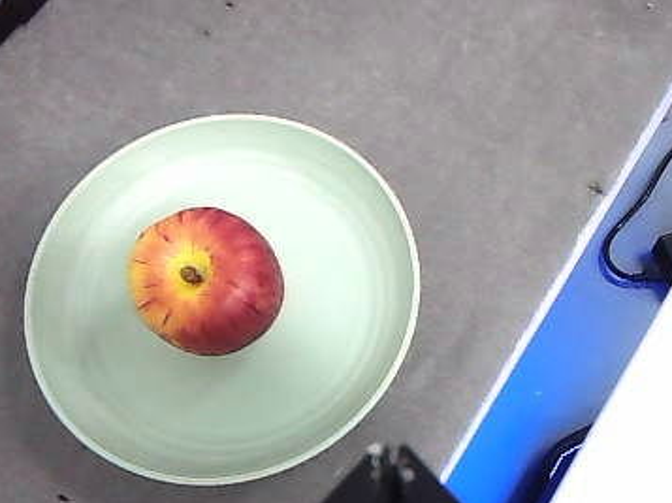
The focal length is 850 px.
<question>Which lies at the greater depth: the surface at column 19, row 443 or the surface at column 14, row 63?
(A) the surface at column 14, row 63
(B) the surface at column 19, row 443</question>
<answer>A</answer>
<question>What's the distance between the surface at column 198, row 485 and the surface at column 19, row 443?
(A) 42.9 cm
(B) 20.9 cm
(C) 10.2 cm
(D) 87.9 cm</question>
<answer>C</answer>
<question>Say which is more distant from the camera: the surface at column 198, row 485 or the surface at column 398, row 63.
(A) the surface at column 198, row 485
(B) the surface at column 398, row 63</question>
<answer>B</answer>
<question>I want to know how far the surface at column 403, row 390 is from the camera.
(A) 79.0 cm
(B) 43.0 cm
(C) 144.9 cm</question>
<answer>B</answer>
